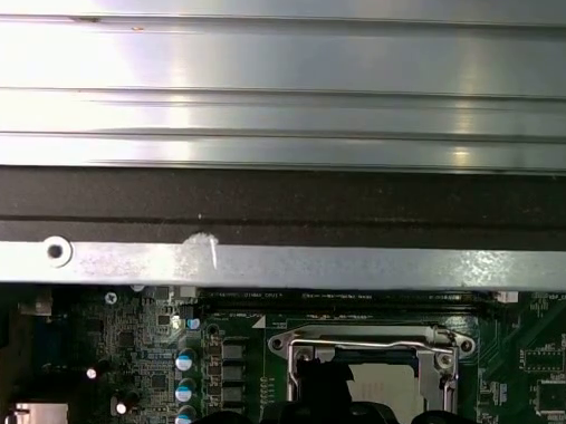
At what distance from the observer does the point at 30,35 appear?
0.24 meters

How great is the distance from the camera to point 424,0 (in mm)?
237

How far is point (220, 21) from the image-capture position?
24.0 centimetres

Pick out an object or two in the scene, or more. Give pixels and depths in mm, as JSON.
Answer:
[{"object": "socket", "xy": [373, 355], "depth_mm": 213}, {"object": "case wall", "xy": [295, 260], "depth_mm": 70}]

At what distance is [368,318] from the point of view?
0.22 metres

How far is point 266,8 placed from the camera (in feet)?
0.79

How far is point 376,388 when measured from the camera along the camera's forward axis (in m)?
0.21

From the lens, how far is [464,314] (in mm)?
217

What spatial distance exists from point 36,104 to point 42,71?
18 millimetres

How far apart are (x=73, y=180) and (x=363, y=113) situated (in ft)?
0.64

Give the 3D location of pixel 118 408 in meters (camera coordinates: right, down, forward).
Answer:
(-0.077, 0.093, 0.209)

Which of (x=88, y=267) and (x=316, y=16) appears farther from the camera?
(x=316, y=16)

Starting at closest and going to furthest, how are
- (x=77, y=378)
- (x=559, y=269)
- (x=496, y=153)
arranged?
1. (x=559, y=269)
2. (x=77, y=378)
3. (x=496, y=153)

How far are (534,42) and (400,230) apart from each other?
0.23m

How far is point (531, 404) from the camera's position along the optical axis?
21.8 centimetres

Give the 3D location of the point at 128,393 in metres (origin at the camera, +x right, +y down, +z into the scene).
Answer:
(-0.076, 0.090, 0.219)

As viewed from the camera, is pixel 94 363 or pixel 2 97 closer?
pixel 94 363

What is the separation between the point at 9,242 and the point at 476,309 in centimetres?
20.5
